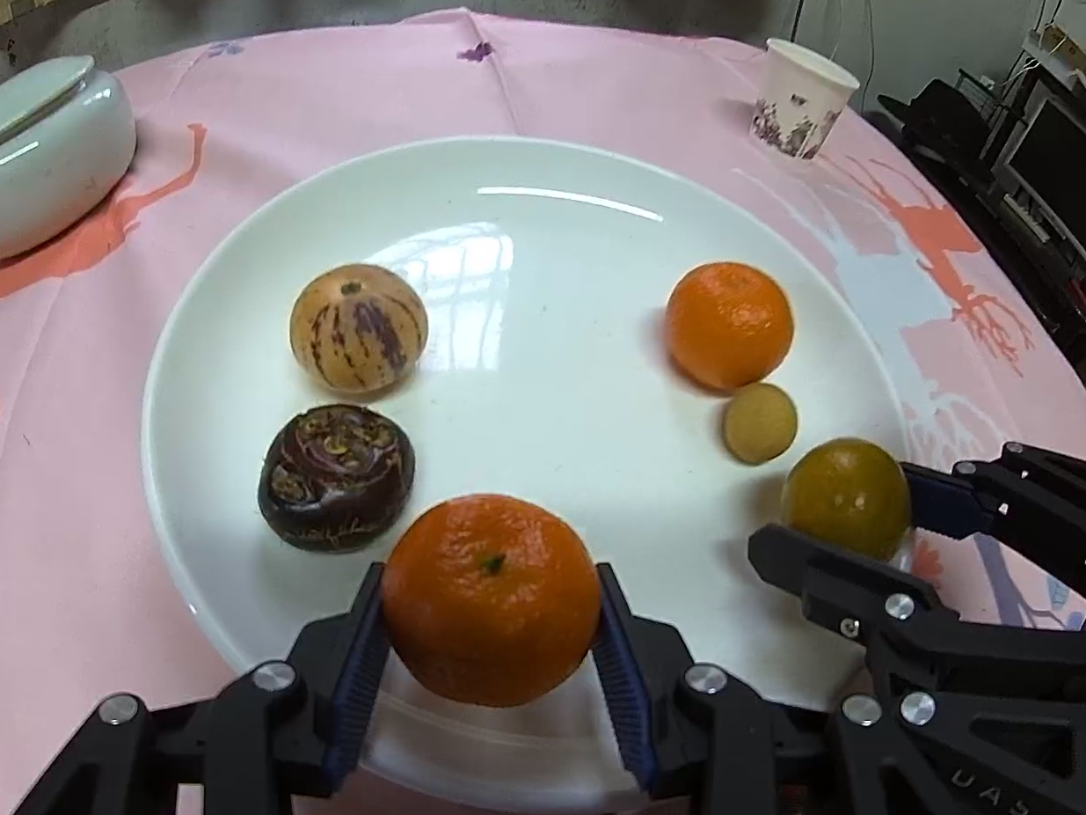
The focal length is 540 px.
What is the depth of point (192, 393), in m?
0.15
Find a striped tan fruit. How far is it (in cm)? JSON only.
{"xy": [358, 329], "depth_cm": 14.5}
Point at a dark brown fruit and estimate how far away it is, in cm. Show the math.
Pixel: (338, 472)
Opposite edges: (320, 551), (353, 406)
Apparent span = √((353 - 320)² + (551 - 406)²) = 149 px
Physical span ≈ 4.0 cm
Depth = focal length · physical span / apparent span = 540 · 4.0 / 149 = 14.5 cm
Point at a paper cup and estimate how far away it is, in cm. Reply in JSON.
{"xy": [803, 99], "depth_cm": 26.4}
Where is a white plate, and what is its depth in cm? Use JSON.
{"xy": [543, 258], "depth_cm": 21.4}
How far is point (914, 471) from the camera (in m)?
0.12
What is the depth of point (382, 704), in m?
0.11
